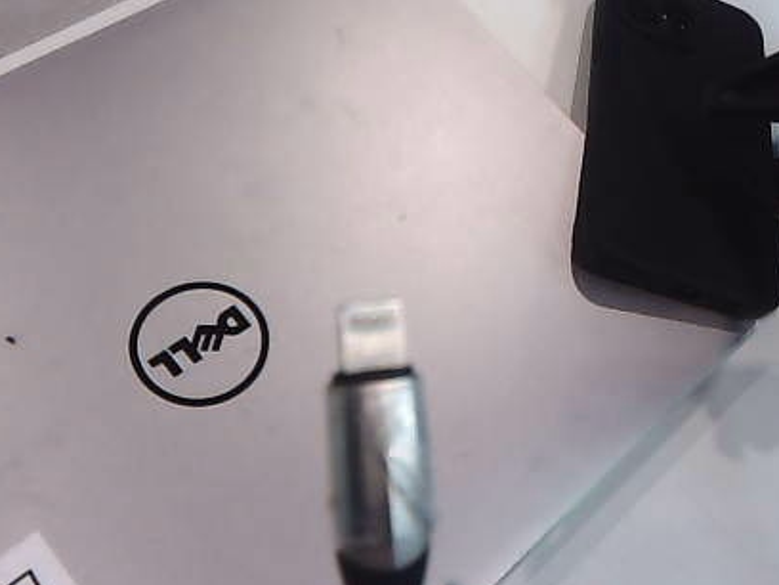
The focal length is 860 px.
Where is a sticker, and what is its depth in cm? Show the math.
Location: (197, 339)
Edges: (198, 281), (198, 406)
Span in the image = 406 − 281 = 125 px
True span ≈ 4.0 cm
Distance = focal length × true span / span in the image = 860 × 4.0 / 125 = 27.5 cm
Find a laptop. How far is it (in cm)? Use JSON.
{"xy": [117, 239], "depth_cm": 27.3}
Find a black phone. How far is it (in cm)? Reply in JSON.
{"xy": [678, 186], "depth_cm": 32.8}
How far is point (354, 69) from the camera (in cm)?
32.1
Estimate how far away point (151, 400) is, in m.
0.255
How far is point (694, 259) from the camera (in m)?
0.312
